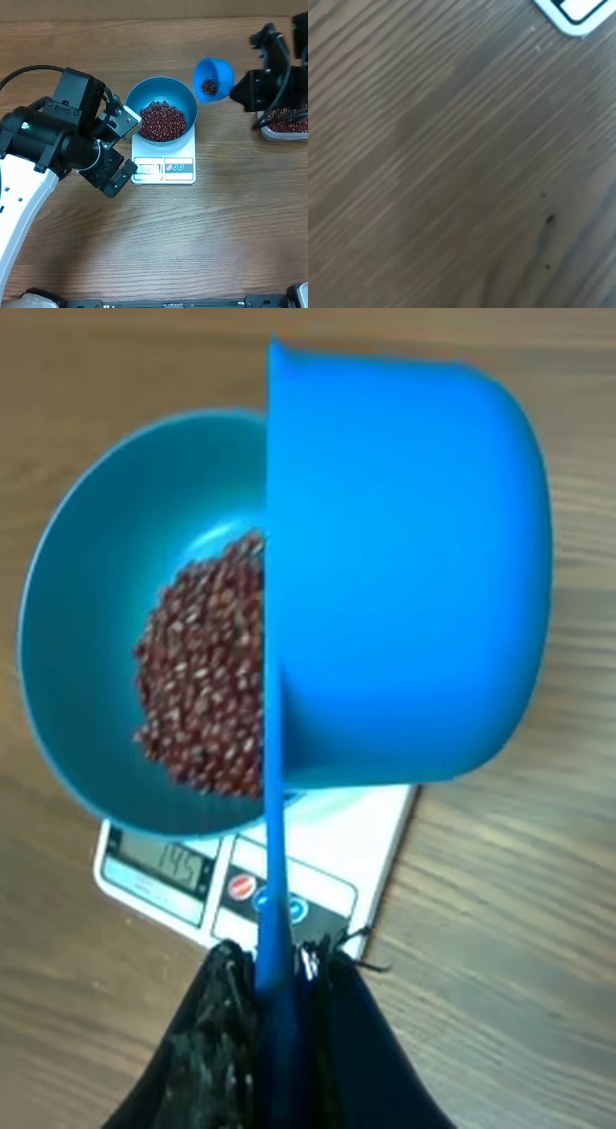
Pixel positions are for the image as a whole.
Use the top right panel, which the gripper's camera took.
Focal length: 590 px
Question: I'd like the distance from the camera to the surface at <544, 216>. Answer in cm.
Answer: 32.7cm

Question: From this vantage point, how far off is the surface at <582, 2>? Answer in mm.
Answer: 282mm

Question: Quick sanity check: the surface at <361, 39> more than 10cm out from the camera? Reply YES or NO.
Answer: YES

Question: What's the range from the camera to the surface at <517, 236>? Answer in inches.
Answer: 13.1in

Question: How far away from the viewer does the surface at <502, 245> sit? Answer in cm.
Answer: 33.5cm

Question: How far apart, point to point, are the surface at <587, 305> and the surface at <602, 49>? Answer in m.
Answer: 0.144m

